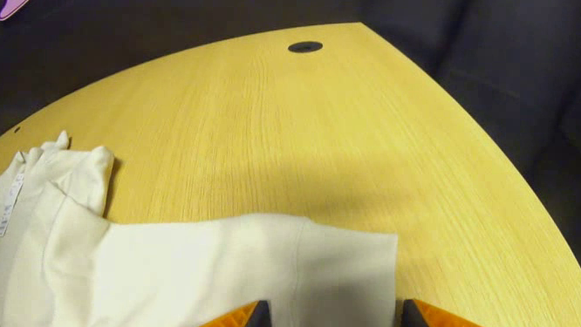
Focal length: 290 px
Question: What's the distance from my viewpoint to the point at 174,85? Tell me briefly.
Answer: The depth is 381 millimeters.

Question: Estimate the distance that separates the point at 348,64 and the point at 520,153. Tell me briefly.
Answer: That's roughly 371 millimeters.

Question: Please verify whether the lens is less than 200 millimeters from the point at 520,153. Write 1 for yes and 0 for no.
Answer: 0

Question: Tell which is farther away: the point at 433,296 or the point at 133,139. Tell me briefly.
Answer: The point at 133,139 is more distant.

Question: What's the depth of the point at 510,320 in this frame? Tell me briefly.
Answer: Maybe 102 millimeters.

